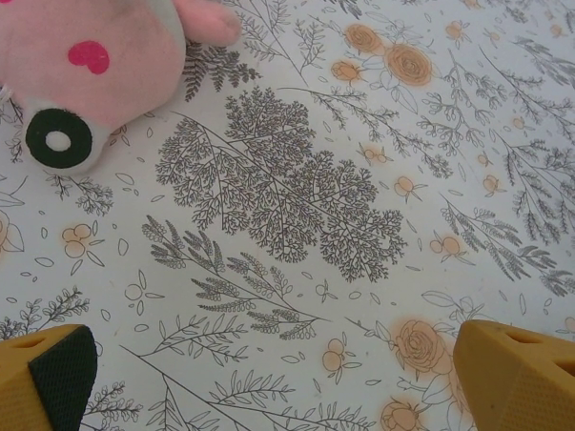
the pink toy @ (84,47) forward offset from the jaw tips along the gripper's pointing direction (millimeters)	97
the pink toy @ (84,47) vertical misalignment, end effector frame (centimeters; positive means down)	-6.4
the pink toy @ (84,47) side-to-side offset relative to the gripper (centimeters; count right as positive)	-7.9
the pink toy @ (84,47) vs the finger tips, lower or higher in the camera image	higher
